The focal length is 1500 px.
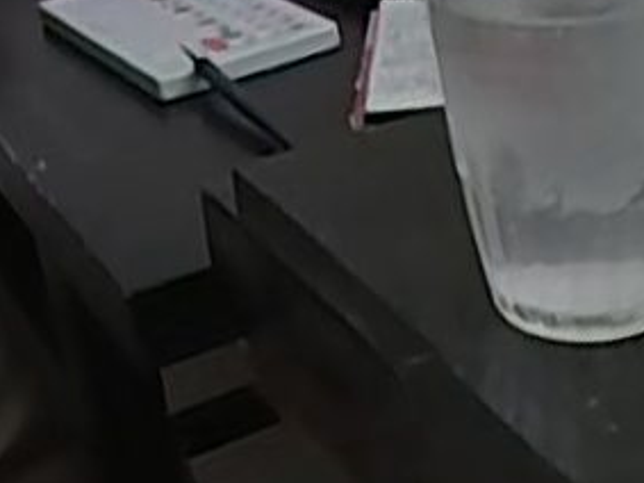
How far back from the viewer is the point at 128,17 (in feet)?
2.62

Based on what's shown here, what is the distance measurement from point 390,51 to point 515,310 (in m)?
0.33

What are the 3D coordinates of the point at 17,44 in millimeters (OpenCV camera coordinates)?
(-167, -108, 841)

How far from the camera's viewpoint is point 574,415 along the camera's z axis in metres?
0.32

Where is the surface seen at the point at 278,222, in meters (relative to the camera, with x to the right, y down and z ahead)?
(-0.012, -0.005, 0.416)

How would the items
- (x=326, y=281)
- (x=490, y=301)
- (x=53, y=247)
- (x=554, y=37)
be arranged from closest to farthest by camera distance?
(x=554, y=37), (x=490, y=301), (x=326, y=281), (x=53, y=247)

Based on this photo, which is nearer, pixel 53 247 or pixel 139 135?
pixel 53 247

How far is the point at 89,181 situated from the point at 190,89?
0.210 feet

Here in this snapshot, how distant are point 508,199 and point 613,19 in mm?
48

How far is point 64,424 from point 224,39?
232mm

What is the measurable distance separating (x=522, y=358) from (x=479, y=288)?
20mm

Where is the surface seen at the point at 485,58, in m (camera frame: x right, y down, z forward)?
(0.034, -0.038, 0.310)

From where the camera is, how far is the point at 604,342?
0.33 metres

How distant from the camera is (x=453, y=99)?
326 millimetres

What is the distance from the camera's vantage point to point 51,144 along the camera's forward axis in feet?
2.45

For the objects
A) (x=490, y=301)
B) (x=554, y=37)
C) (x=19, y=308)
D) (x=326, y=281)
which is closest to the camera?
(x=554, y=37)

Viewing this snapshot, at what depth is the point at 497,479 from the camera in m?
0.34

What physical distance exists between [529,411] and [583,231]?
42mm

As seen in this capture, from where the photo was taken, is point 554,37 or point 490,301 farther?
point 490,301

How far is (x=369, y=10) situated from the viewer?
2.318ft

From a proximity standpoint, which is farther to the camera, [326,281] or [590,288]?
[326,281]

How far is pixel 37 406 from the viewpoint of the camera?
0.80m

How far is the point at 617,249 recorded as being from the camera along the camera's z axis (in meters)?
0.32
